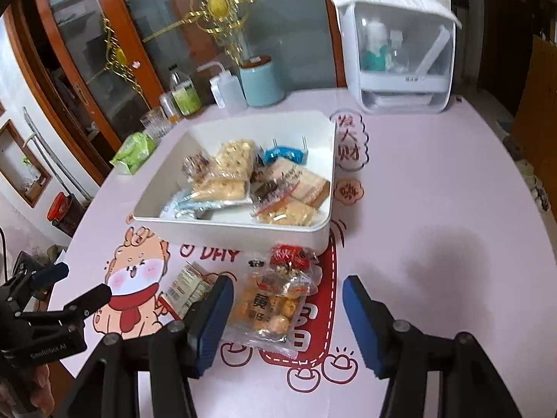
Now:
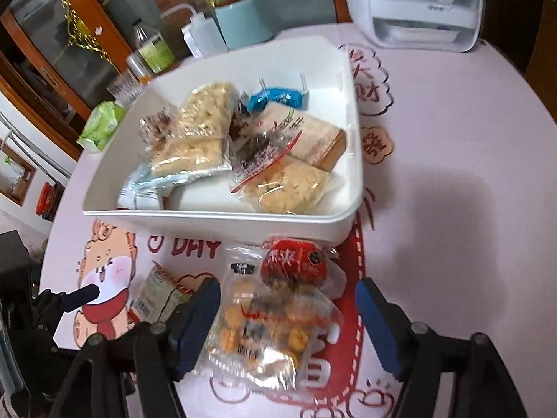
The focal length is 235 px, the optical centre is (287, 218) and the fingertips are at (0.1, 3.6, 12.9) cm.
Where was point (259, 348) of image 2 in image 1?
[263, 312]
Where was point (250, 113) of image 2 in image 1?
[264, 163]
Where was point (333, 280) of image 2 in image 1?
[313, 272]
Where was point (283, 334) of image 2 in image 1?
[280, 304]
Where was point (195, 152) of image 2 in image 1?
[227, 188]
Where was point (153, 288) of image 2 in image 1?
[184, 280]
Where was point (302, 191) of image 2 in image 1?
[297, 219]
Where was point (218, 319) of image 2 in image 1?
[234, 304]
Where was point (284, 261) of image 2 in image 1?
[284, 255]
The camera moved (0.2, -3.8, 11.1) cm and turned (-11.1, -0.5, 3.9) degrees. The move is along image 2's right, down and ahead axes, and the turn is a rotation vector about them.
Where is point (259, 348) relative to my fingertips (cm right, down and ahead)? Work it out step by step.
Match in image 1: (263, 312)
Lens distortion: too large to triangulate
Depth ~ 15.2 cm
Right of the camera ~ -2.1 cm
Down from the camera ~ 9.5 cm
Offset = (right, down, depth) - fingertips = (-2.1, 9.5, 15.2) - (0.1, 3.6, 12.9) = (-2.2, 5.9, 2.3) cm
Between the fingers? no
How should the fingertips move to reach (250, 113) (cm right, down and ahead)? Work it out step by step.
Match in image 1: (264, 163)
Lens distortion: small
With the camera's turn undone = (264, 163) rotated by (11.1, 0.5, -3.9) degrees = (259, 114)
Parallax in x = 259 - 250 = 9 px, too small to triangulate
Depth ~ 29.1 cm
Right of the camera ~ -5.0 cm
Down from the camera ~ -14.2 cm
Offset = (right, down, depth) - fingertips = (-5.0, -14.2, 29.1) - (0.1, 3.6, 12.9) = (-5.1, -17.8, 16.2) cm
Between the fingers? no
